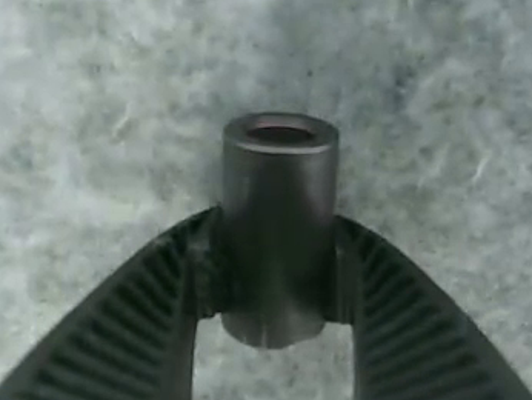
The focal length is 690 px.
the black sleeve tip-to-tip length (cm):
3.9
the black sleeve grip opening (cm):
1.8
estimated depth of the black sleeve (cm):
10.5
